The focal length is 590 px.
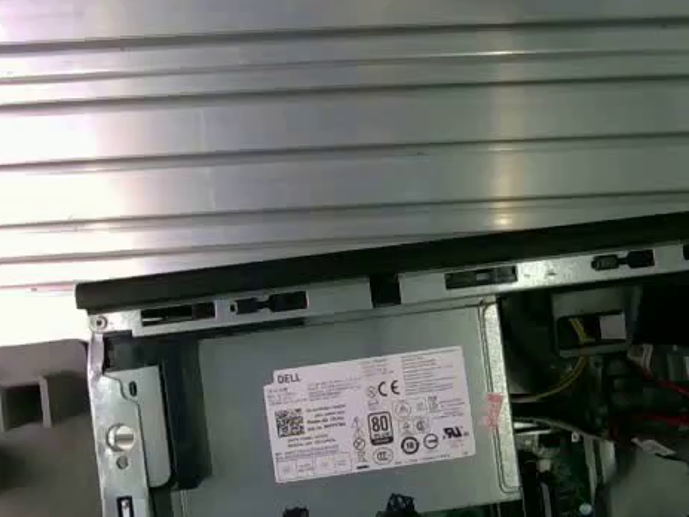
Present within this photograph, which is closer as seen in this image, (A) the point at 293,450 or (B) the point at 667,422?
(A) the point at 293,450

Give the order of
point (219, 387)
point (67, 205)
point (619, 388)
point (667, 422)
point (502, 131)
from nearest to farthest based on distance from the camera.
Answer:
point (219, 387), point (667, 422), point (619, 388), point (67, 205), point (502, 131)

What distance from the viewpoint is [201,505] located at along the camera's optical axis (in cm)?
21.2

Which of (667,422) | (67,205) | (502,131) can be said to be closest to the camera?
(667,422)

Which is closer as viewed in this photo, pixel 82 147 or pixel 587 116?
pixel 82 147

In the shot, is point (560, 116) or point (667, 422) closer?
point (667, 422)

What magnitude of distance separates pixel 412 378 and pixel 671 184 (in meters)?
0.283

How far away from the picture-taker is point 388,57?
0.401 meters

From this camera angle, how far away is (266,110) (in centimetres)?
39.1

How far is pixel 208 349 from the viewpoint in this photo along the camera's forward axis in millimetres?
218

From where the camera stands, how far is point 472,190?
0.397 m

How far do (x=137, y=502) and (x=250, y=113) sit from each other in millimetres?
264

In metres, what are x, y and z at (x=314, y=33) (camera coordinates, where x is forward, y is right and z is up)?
(0.399, -0.021, 0.148)

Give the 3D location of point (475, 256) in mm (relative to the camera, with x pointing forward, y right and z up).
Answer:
(221, 48, 0)

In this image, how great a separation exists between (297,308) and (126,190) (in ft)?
0.708

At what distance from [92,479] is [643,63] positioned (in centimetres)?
45.3

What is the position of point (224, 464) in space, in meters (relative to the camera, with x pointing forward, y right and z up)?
(0.214, -0.045, -0.077)

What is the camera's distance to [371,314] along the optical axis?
0.222m

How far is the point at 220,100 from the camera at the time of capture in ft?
1.278

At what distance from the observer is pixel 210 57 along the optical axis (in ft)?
1.285

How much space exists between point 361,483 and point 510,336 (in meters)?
0.196

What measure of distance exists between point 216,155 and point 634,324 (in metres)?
0.265

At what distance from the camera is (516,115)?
0.404m
